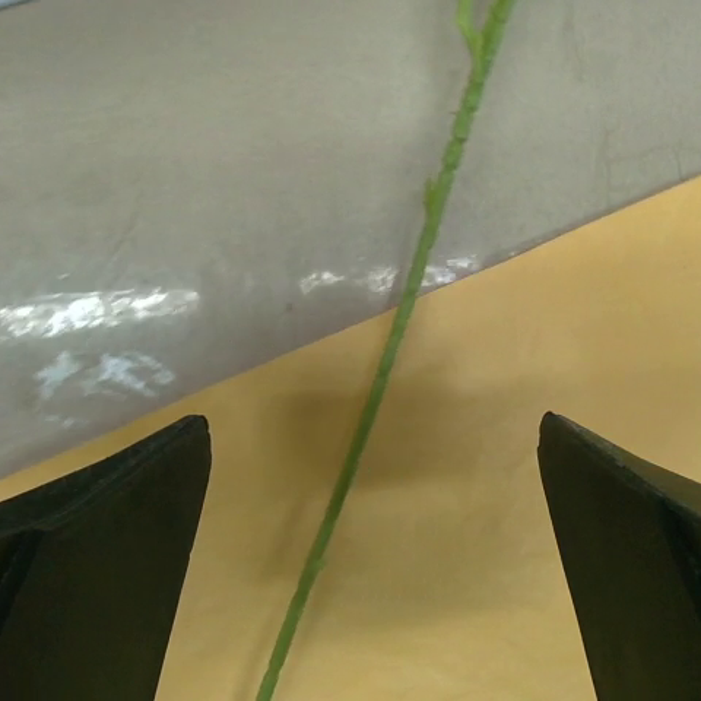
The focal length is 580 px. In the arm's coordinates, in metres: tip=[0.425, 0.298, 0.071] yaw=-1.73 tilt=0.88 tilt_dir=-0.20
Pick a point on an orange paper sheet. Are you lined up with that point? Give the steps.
Orange paper sheet: pixel (671, 324)
Spot straight below the gripper: (368, 411)
Offset right in the picture: about 0.110 m
Offset up in the picture: about 0.031 m
Picture right, in the arm's axes = (cos(yaw), sin(yaw)) = (cos(-1.73), sin(-1.73)) = (-0.159, -0.987)
Picture up, in the arm's axes = (-sin(yaw), cos(yaw)) = (0.987, -0.159)
Move = offset right * picture right + offset up * picture up = 0.110 * (-0.159, -0.987) + 0.031 * (0.987, -0.159) = (0.013, -0.113) m
Target = tip + move = (0.425, 0.298) + (0.013, -0.113) = (0.438, 0.185) m
Length of the move = sqrt(0.013^2 + (-0.113)^2) = 0.114 m
Lined up (within 0.02 m)? 0.114 >= 0.02, so no
